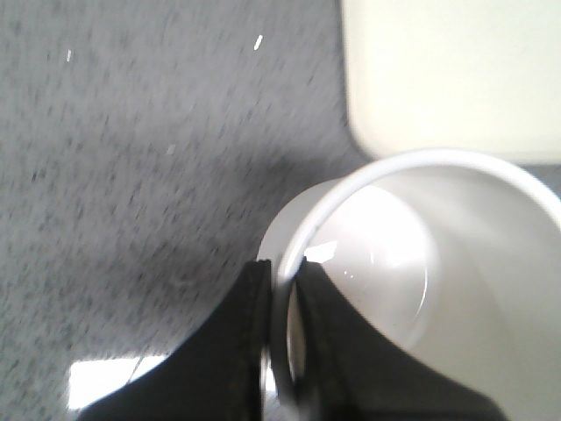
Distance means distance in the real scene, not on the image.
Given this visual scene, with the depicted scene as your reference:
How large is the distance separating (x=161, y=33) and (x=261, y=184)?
0.114 meters

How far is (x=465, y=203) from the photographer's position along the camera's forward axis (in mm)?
153

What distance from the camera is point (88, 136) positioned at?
0.253m

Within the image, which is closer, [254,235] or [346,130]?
[254,235]

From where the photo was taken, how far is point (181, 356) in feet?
0.236

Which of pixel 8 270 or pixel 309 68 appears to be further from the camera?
pixel 309 68

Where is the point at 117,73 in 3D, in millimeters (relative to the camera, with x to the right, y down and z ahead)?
(-100, -71, 262)

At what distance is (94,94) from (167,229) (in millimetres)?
92

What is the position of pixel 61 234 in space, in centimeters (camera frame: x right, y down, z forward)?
(-12.2, 2.4, 24.1)

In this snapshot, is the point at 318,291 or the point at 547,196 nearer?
the point at 318,291

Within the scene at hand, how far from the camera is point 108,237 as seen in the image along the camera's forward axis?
245mm

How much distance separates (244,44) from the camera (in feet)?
0.911

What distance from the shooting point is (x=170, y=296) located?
0.244 m

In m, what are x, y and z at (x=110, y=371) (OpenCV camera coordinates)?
(-0.092, 0.097, 0.233)

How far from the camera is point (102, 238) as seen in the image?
0.244 metres

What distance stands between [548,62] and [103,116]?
0.301 m

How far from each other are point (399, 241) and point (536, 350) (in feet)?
0.216

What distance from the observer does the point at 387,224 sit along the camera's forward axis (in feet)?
0.621

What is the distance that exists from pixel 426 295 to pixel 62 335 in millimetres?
189

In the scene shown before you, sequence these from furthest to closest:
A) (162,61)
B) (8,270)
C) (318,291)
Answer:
1. (162,61)
2. (8,270)
3. (318,291)

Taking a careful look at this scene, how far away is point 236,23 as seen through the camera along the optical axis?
0.916ft

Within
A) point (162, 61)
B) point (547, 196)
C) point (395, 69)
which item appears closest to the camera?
point (547, 196)

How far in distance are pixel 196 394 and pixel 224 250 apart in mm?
194
